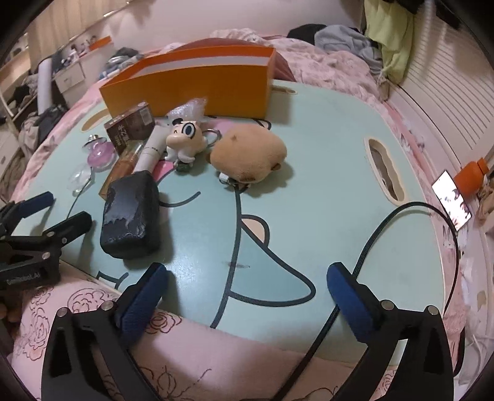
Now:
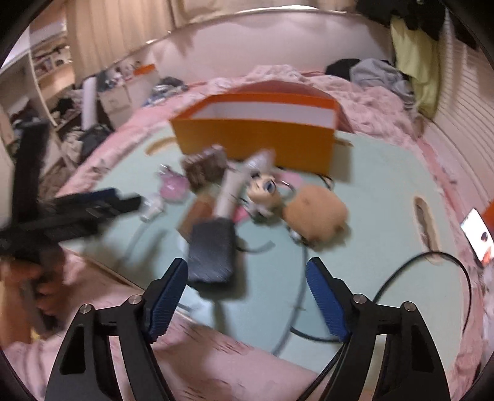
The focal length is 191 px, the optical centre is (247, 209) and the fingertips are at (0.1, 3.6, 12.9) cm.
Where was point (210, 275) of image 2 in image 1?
[123, 235]
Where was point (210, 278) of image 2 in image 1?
[123, 238]
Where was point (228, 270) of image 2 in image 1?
[143, 226]
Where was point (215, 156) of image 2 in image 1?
[139, 113]
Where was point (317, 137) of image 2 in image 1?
[250, 77]
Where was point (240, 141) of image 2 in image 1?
[170, 96]
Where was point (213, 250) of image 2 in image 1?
[127, 206]
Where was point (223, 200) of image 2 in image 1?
[143, 155]
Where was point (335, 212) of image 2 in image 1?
[269, 147]
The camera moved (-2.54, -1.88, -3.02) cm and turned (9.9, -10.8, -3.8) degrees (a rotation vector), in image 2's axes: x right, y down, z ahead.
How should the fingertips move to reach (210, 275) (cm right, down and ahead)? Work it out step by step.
Match in image 1: (123, 235)
Lens distortion: too large to triangulate
Estimated depth ≈ 12.7 cm
Right of the camera ≈ -2.6 cm
Down from the camera ≈ 4.6 cm
From the fingertips = (right, down, depth) - fingertips = (-2.6, 4.6, 12.7) - (0.1, 3.6, 12.9) = (-2.7, 1.0, -0.2) cm
Would closing now pinch that exact spot? maybe
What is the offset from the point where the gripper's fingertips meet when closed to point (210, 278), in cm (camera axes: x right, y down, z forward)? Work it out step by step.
Match in image 1: (123, 238)
Lens distortion: too large to triangulate
Estimated depth ≈ 12.6 cm
Right of the camera ≈ -2.6 cm
Down from the camera ≈ 4.8 cm
From the fingertips = (right, down, depth) - fingertips = (-2.6, 4.8, 12.6) - (0.1, 3.6, 12.9) = (-2.7, 1.2, -0.3) cm
Would closing now pinch that exact spot? maybe
